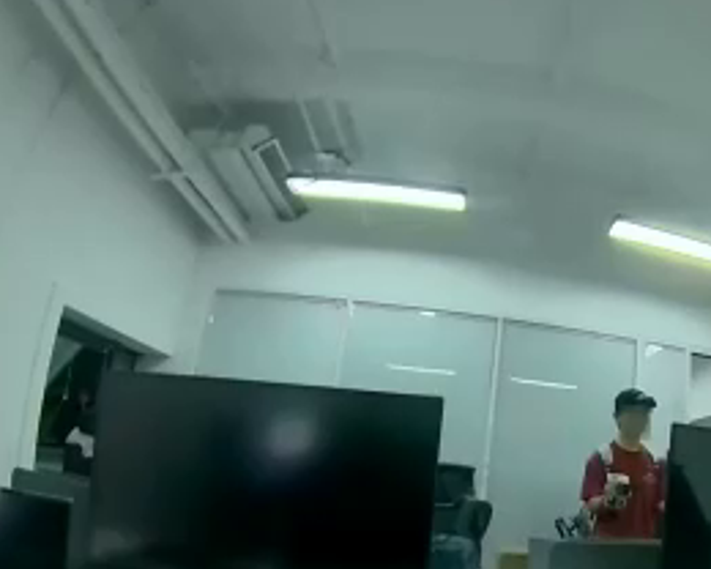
Relative to the camera, the surface at (x=326, y=233) sits at a depth of 4.19 meters.
Taking depth into account, the surface at (x=482, y=507) and the surface at (x=488, y=121) are 2.91 meters apart.
The actual distance between the surface at (x=427, y=118) and the surface at (x=326, y=233) is close to 1.36 meters.
The camera is separated from the surface at (x=395, y=288) by 3.80 meters.
The distance between the lens and the surface at (x=482, y=507) is 1.61 meters.
The depth at the surface at (x=488, y=121) is 3.33 meters.
Checking the surface at (x=214, y=239) against the surface at (x=427, y=118), the farther from the camera turns out to be the surface at (x=214, y=239).
